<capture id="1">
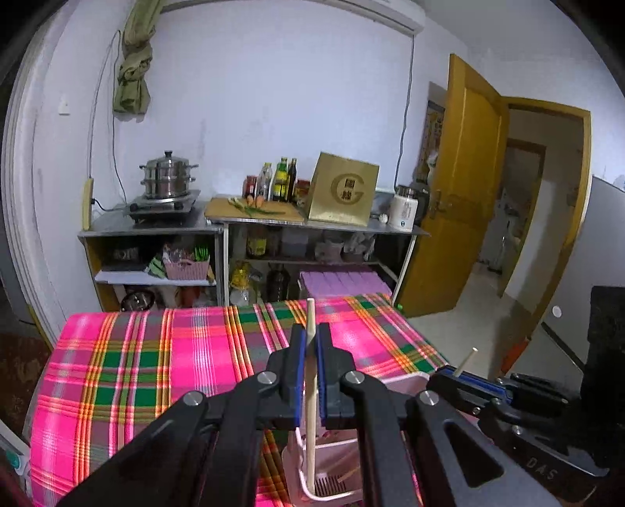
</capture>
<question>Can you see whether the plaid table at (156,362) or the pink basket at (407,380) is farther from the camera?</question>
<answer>the plaid table</answer>
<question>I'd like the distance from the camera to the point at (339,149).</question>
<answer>134.8 cm</answer>
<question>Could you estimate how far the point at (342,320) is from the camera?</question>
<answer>49.9 cm</answer>
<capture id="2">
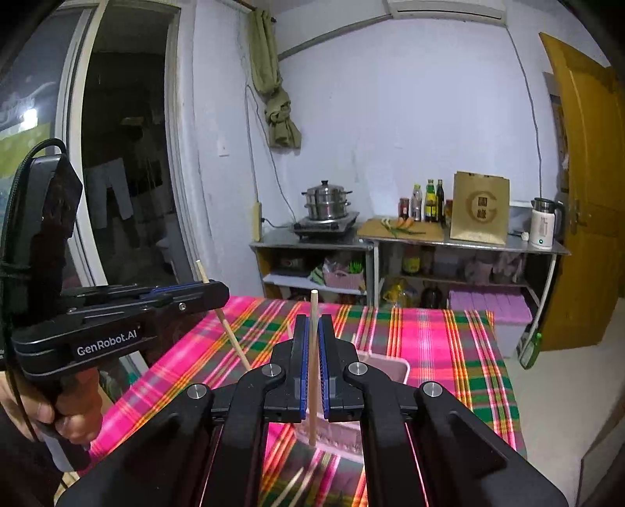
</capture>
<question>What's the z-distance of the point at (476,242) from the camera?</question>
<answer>92.2 cm</answer>
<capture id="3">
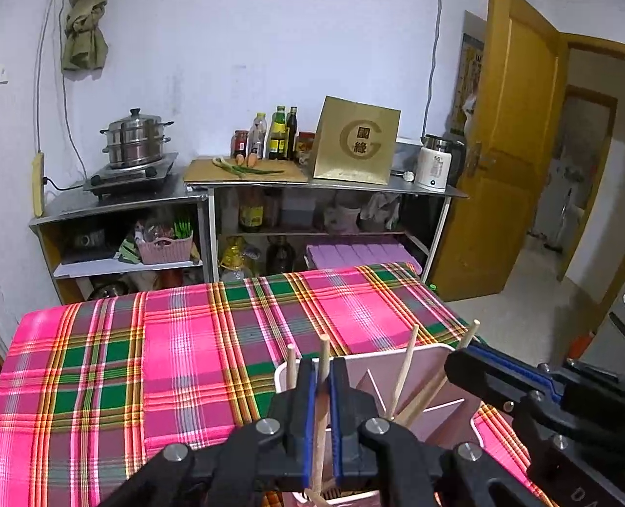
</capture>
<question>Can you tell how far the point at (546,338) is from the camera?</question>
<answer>146.3 cm</answer>
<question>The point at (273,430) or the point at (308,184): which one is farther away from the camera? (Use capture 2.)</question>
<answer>the point at (308,184)</answer>
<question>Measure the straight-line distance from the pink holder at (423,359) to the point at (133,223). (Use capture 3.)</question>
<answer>115.6 cm</answer>
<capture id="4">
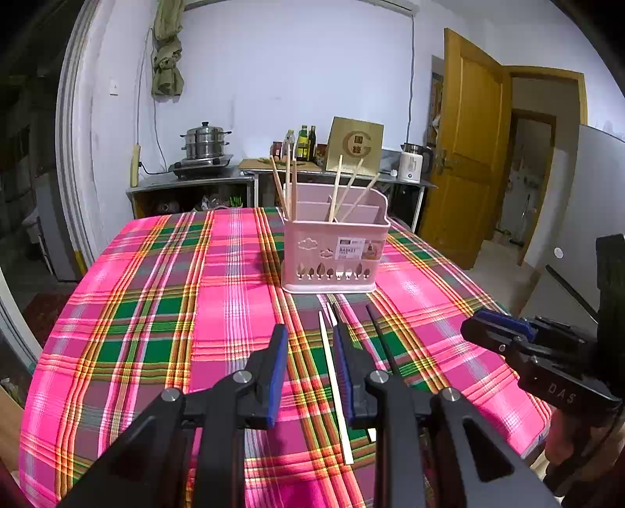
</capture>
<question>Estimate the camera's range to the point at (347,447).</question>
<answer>16.2 cm</answer>
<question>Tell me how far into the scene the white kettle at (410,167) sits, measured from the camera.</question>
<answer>122.8 cm</answer>
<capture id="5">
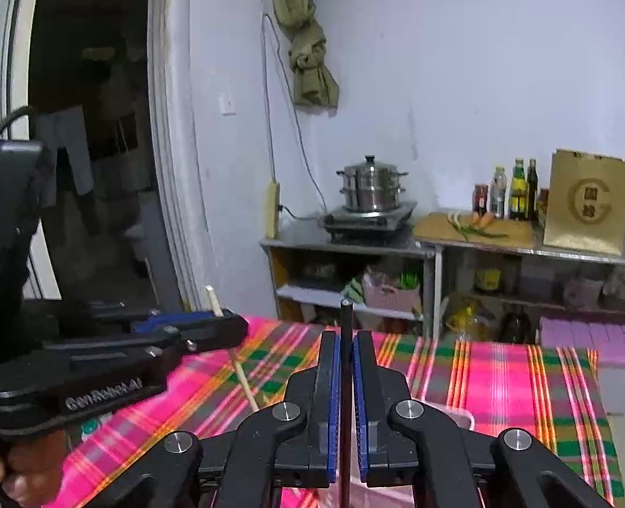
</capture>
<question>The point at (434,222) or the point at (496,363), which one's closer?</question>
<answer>the point at (496,363)</answer>
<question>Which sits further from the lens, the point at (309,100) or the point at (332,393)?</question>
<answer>the point at (309,100)</answer>
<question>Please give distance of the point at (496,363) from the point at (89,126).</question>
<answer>297.3 cm</answer>
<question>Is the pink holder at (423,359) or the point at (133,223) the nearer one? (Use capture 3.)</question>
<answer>the pink holder at (423,359)</answer>
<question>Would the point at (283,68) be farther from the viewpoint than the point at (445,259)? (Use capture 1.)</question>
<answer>no</answer>
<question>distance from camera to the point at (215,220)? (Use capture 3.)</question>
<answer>104.0 cm</answer>
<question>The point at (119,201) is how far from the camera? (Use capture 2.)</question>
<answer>187.5 cm</answer>
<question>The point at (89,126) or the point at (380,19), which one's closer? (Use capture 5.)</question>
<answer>the point at (380,19)</answer>
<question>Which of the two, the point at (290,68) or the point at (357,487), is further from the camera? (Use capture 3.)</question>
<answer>the point at (290,68)</answer>
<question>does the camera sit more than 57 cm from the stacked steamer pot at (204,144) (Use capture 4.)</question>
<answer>yes</answer>
